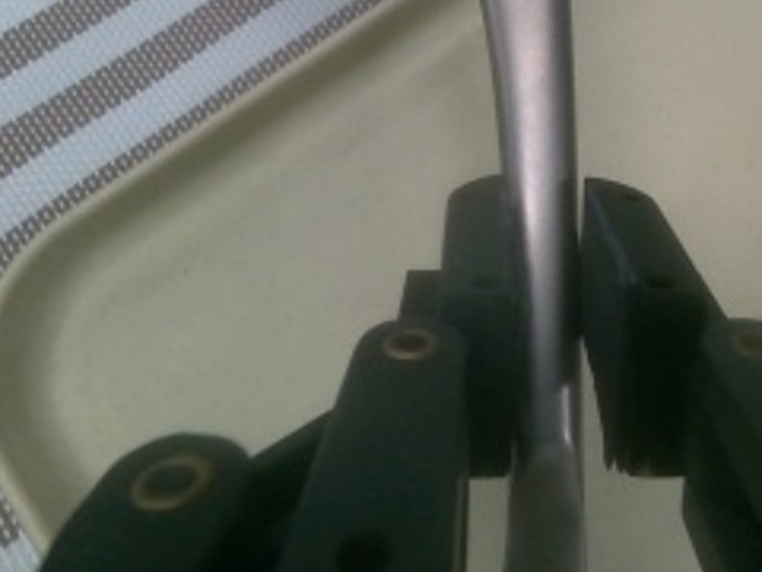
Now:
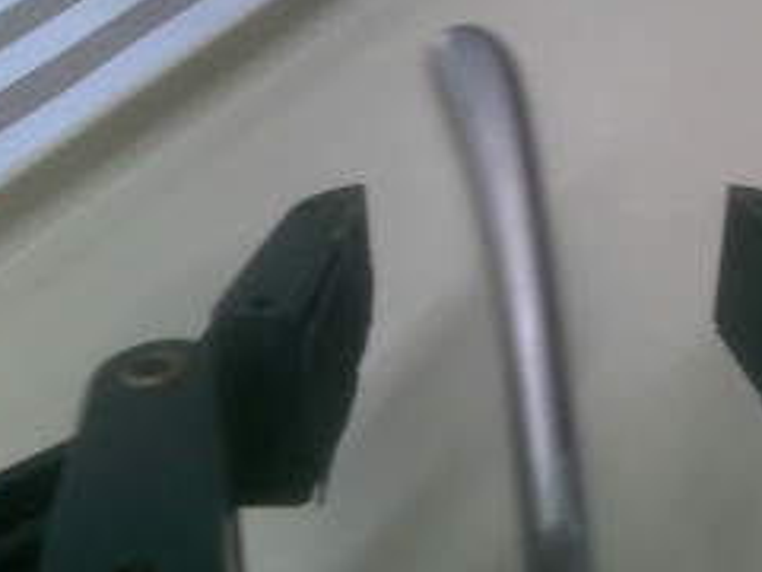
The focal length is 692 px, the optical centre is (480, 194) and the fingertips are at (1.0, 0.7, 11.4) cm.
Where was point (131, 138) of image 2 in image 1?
[245, 140]
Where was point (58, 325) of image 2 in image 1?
[179, 319]
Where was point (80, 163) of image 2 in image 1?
[200, 163]
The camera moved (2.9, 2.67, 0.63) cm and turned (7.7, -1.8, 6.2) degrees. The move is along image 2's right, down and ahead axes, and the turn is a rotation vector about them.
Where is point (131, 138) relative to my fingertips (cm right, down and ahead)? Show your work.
Match in image 1: (245, 140)
Lens distortion: small
With the camera's turn undone = (245, 140) rotated by (-7.7, 1.8, -6.2) degrees = (269, 257)
Disparity in x = 269 − 131 = 138 px
Pixels from centre = 269 − 480 = -211 px
Depth = (focal length × move right − pixels from centre × move ahead) / disparity = (692 × 2.9 − (-211) × 0.63) / 138 = (2006.8 − (-132.93)) / 138 = 2139.73 / 138 = 15.5 cm
Right of the camera = (x − centre x) × depth / focal length = (131 − 480) × 15.5 / 692 = -7.8 cm
Down from the camera = (y − centre y) × depth / focal length = (138 − 194) × 15.5 / 692 = -1.3 cm
From the fingertips = (right, down, depth) − fingertips = (-7.8, -1.3, 15.5) − (1.0, 0.7, 11.4) = (-8.8, -2.0, 4.1) cm
Between the fingers? no
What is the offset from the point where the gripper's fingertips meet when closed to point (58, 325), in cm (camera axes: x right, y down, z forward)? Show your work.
Match in image 1: (179, 319)
Lens distortion: small
With the camera's turn undone = (179, 319) rotated by (-7.7, 1.8, -6.2) degrees = (215, 447)
Disparity in x = 215 − 58 = 157 px
Pixels from centre = 215 − 480 = -265 px
Depth = (focal length × move right − pixels from centre × move ahead) / disparity = (692 × 2.9 − (-265) × 0.63) / 157 = (2006.8 − (-166.95)) / 157 = 2173.75 / 157 = 13.8 cm
Right of the camera = (x − centre x) × depth / focal length = (58 − 480) × 13.8 / 692 = -8.4 cm
Down from the camera = (y − centre y) × depth / focal length = (325 − 194) × 13.8 / 692 = 2.6 cm
From the fingertips = (right, down, depth) − fingertips = (-8.4, 2.6, 13.8) − (1.0, 0.7, 11.4) = (-9.4, 1.9, 2.4) cm
Between the fingers? no
